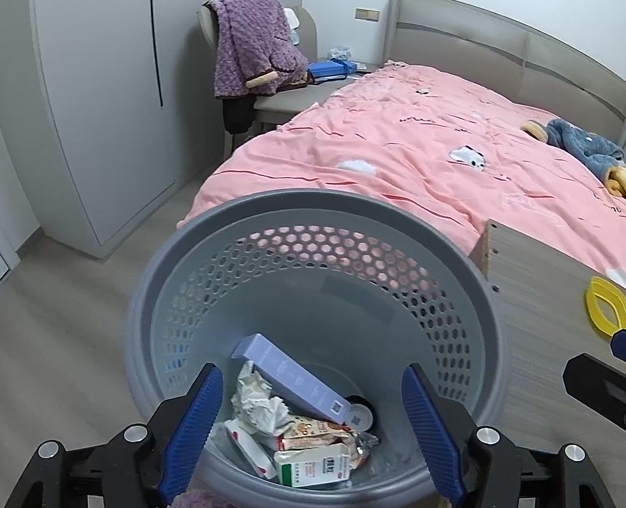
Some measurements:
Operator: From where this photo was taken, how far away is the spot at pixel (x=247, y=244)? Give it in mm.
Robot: 295mm
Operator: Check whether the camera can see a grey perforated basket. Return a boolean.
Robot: True
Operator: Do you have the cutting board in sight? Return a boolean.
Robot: False
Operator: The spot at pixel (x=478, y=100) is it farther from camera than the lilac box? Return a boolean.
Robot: True
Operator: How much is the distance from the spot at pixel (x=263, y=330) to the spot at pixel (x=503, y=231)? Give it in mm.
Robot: 296mm
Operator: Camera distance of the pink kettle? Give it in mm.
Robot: No pink kettle visible
